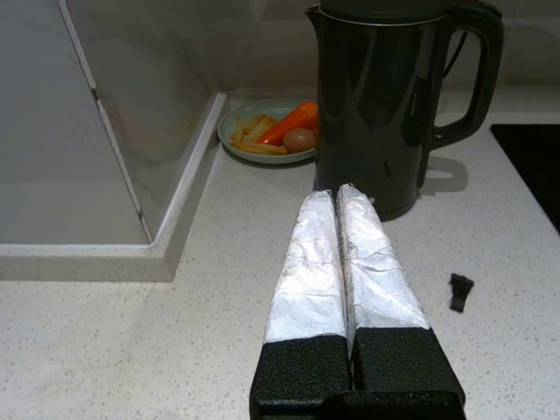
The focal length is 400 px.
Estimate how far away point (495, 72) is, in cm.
40.4
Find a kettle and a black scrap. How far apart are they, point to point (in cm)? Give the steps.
Kettle: pixel (376, 103), depth ≈ 40.1 cm
Black scrap: pixel (460, 292), depth ≈ 41.4 cm
Gap across the image ≈ 21.4 cm
Depth gap = 41.4 - 40.1 = 1.3 cm
Total distance = √(gap across the image² + depth gap²) = √(21.4² + 1.3²) = 21.4 cm
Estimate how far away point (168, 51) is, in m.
0.46
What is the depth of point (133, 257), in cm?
41.2
